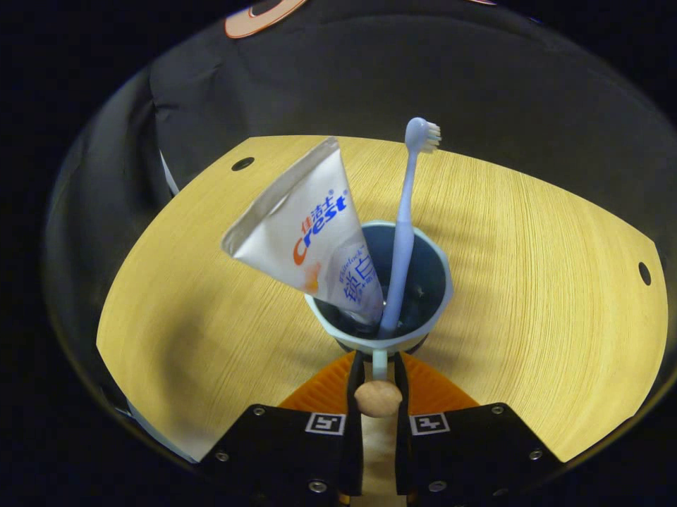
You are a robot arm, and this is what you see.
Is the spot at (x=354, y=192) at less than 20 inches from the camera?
Yes.

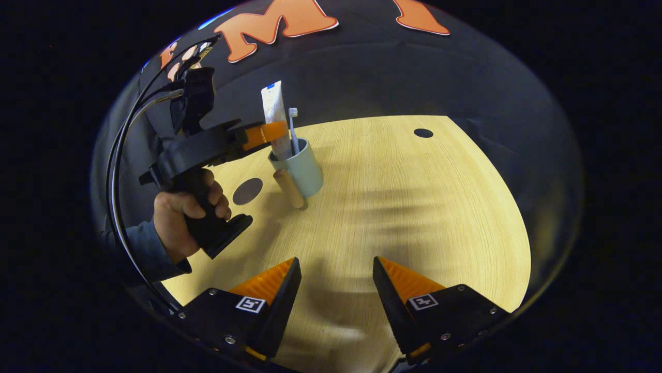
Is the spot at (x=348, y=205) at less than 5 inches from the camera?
No.

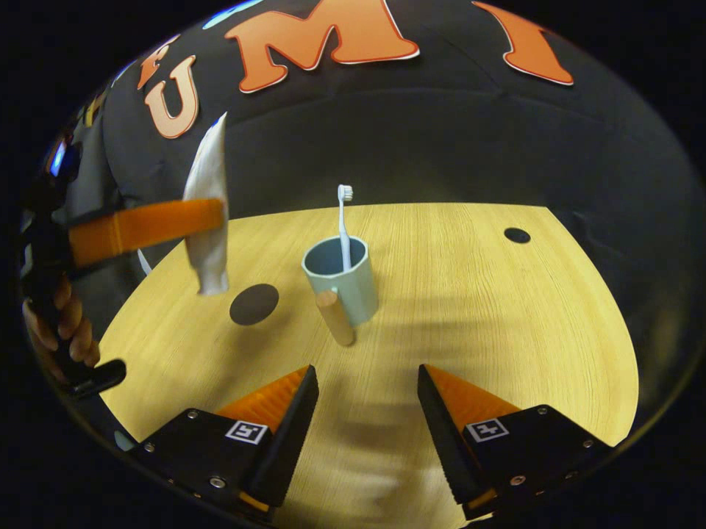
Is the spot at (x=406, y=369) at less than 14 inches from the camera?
Yes.

